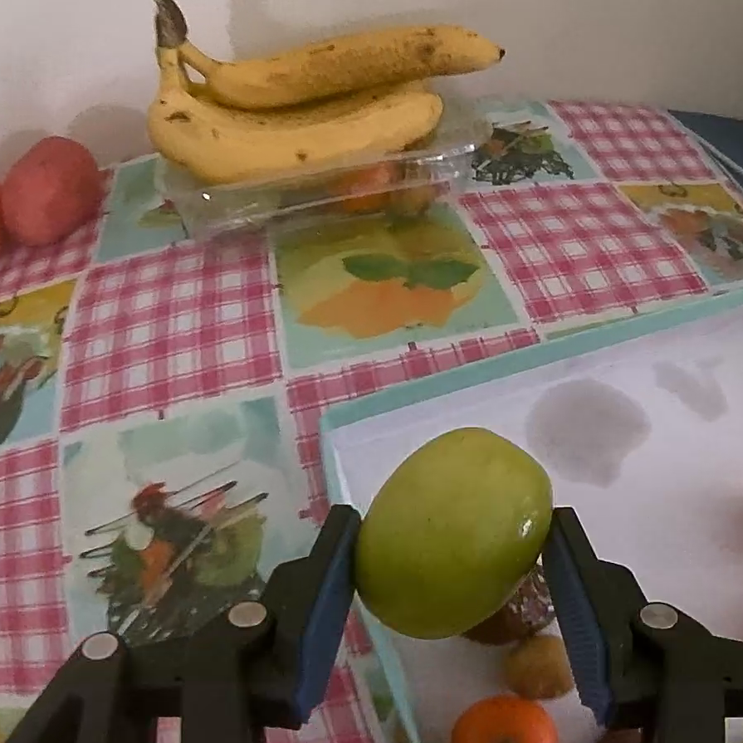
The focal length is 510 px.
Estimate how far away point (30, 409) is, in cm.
19.4
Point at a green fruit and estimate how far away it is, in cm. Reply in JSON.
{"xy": [453, 527], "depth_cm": 9.5}
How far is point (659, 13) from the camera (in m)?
0.336
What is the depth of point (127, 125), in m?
0.297
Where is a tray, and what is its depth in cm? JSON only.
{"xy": [403, 183], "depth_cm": 24.5}
